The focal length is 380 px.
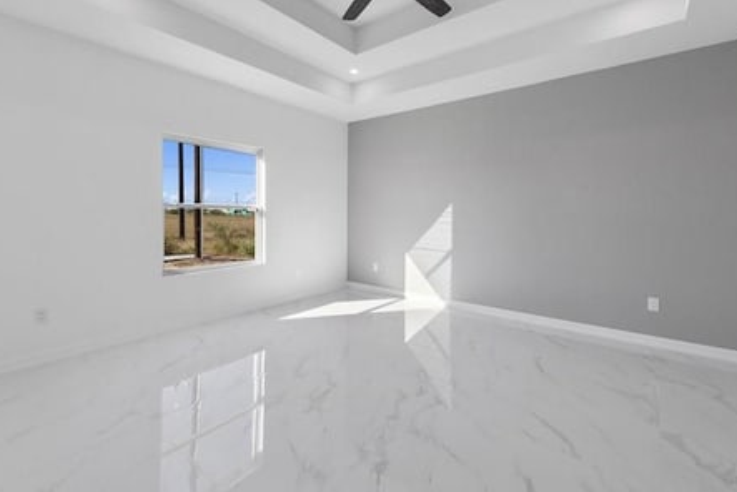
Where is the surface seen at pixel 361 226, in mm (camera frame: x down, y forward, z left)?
(-323, 5444, 69)

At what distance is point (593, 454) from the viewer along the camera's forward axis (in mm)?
1882

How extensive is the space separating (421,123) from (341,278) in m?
2.49

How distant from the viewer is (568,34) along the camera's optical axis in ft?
9.41

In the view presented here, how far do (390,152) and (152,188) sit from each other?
2817 mm

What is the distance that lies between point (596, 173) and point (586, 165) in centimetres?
12

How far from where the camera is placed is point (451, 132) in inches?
174

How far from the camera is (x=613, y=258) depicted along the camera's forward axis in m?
3.42

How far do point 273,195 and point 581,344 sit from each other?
3.63 m

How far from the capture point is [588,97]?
340cm

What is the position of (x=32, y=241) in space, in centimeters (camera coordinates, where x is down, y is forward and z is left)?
(-6, 294, 245)

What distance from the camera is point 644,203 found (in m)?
3.21

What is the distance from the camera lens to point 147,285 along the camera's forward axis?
3.64m

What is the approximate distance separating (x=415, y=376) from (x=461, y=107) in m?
3.10

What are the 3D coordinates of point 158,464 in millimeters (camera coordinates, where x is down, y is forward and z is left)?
(982, 1912, 951)

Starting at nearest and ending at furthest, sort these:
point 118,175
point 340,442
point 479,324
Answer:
point 340,442, point 118,175, point 479,324

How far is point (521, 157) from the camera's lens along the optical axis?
3.90 metres

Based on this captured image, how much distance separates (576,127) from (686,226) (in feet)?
4.22

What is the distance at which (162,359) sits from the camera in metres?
3.14

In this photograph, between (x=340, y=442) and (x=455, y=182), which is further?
(x=455, y=182)

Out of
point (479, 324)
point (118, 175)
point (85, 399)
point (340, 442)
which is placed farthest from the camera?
point (479, 324)

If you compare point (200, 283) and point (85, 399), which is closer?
point (85, 399)

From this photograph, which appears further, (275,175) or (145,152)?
(275,175)
